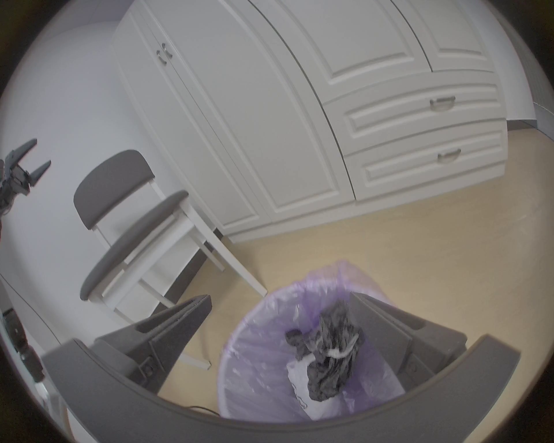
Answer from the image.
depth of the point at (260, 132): 49.5 centimeters
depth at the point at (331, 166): 50.1 centimeters
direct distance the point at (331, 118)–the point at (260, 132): 25.2 centimeters
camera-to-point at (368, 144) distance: 40.9 centimeters
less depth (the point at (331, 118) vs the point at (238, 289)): the point at (331, 118)
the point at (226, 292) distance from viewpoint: 63.3 centimeters
